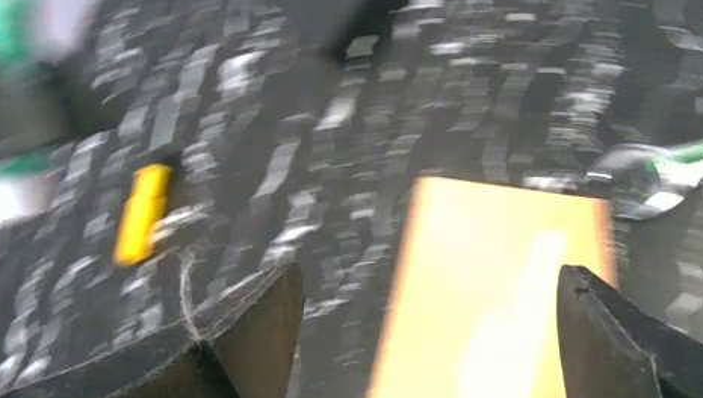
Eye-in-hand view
Query: Please determine whether the spot at (570,298) is closer to the camera than the spot at (263,100). True or false?
Result: true
Query: what depth is the spot at (490,366) at
Result: The camera sees the spot at (490,366) at a depth of 381 mm.
Query: What's the distance to the spot at (291,342) from the camera position?
Result: The spot at (291,342) sits 144 mm from the camera.
Query: With the spot at (102,374) as zero, what's the depth of the spot at (673,11)?
Result: How much farther the spot at (673,11) is than the spot at (102,374) from the camera: 278 mm.
